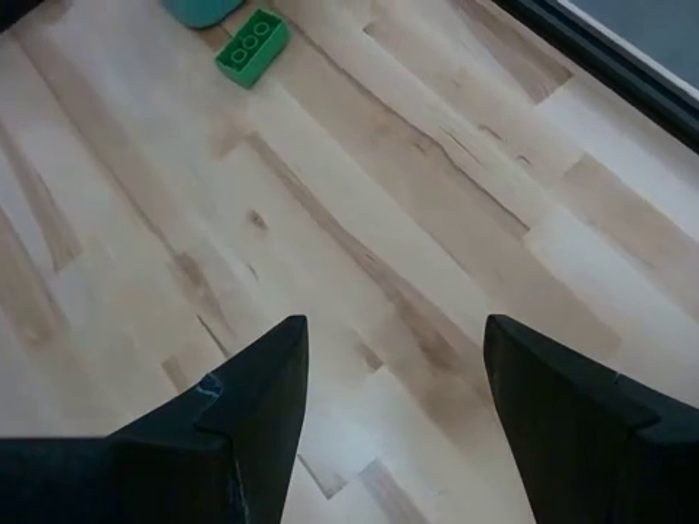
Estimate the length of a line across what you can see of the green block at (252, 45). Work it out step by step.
Real size ~ 4.0 cm
Opposite edges: (237, 33), (271, 61)
Apparent size = sqrt((271 - 237)**2 + (61 - 33)**2) = 44 px
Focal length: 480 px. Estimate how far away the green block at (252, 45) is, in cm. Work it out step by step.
Depth = focal length * real size / apparent size = 480 * 4.0 / 44 = 43.6 cm
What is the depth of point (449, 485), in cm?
30.8
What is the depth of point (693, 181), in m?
0.338
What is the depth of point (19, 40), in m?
0.489
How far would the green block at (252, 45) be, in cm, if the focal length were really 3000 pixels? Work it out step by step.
Depth = focal length * real size / apparent size = 3000 * 4.0 / 44 = 272.7 cm
